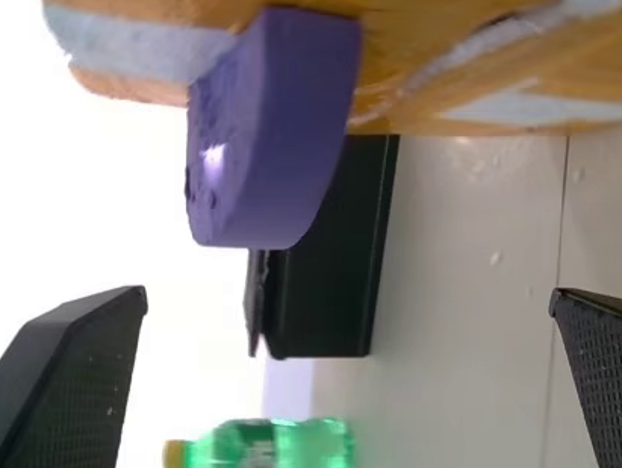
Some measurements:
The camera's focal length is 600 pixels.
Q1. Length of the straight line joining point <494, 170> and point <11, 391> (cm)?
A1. 28.4

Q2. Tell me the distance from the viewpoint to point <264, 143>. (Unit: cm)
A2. 10.0

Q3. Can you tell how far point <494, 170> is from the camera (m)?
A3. 0.313

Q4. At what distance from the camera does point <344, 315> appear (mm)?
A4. 472

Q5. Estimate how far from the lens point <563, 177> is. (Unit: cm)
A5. 25.9

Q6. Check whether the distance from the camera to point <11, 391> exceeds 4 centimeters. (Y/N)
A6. Y

